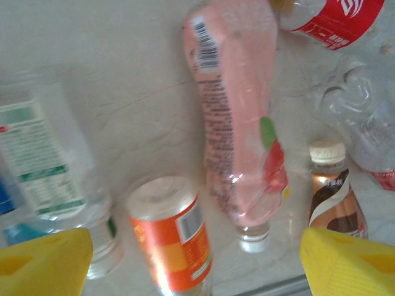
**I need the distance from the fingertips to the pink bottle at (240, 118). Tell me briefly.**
Around 0.096 m to the pink bottle at (240, 118).

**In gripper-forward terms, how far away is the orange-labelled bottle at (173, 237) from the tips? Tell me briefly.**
0.061 m forward.

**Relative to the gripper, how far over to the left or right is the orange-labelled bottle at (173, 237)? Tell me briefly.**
About 0.015 m to the left, I think.

